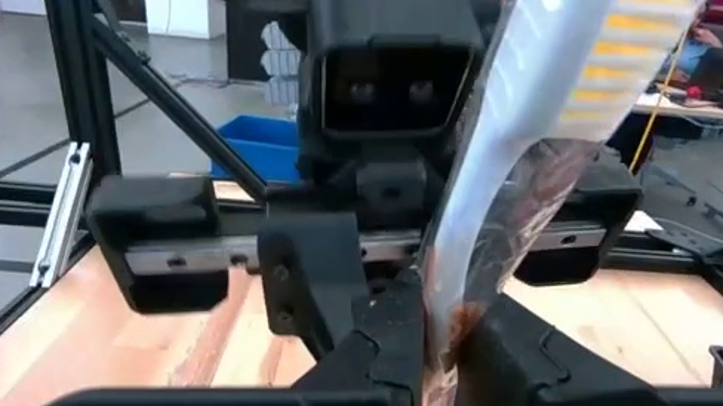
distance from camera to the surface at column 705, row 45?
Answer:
Approx. 238.9 centimeters.
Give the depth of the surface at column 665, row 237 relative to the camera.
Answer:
Approx. 61.4 centimeters.
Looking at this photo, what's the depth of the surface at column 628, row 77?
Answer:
Approx. 5.7 centimeters.
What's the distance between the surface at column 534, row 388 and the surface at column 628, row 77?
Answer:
Approx. 4.0 centimeters.
